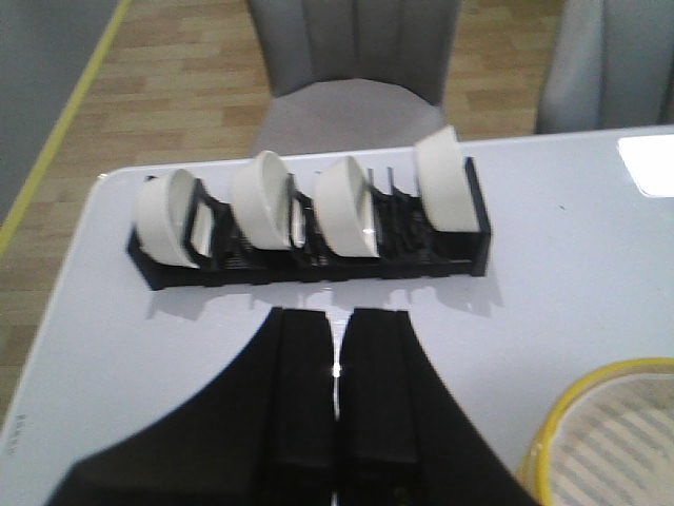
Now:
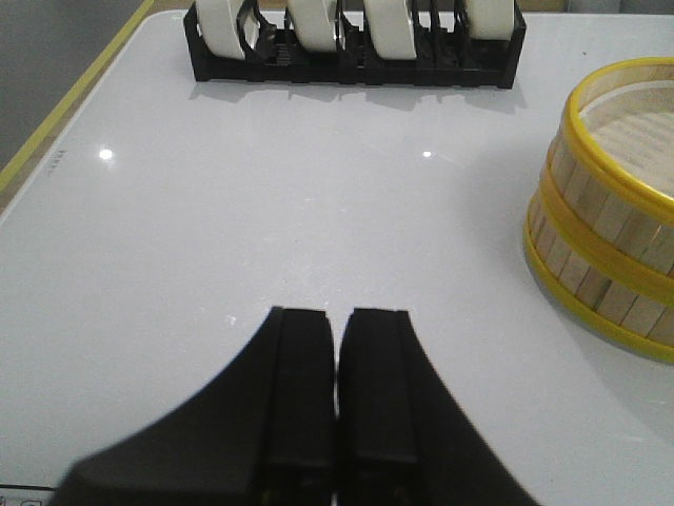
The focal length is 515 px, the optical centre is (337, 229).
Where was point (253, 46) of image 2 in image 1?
[207, 247]
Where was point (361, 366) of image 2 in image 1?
on the gripper
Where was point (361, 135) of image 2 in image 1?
hidden
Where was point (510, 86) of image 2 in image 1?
[483, 274]
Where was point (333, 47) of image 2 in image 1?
[287, 247]
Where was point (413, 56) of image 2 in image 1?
[376, 254]
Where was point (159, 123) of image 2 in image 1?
[114, 364]
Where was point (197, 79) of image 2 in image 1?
[151, 288]
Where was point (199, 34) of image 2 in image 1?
[148, 249]
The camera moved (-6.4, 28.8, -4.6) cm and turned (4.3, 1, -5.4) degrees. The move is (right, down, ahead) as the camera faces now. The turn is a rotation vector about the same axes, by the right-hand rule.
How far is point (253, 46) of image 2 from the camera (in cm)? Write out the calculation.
Same point in image 1: (207, 247)
Lens distortion: small
With the camera's turn undone = (207, 247) rotated by (-4.3, -1, 5.4) degrees = (194, 273)
Shift in y = 273 − 46 = 227 px
Pixels from centre = 273 − 229 = 44 px
Depth = (focal length × move down − pixels from centre × move ahead) / shift = (515 × 28.8 − 44 × (-4.6)) / 227 = (14832 − (-202.4)) / 227 = 15034.4 / 227 = 66.2 cm
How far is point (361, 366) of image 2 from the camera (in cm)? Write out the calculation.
Same point in image 1: it moves with the camera, so can't triangulate
Depth ≈ 9.4 cm
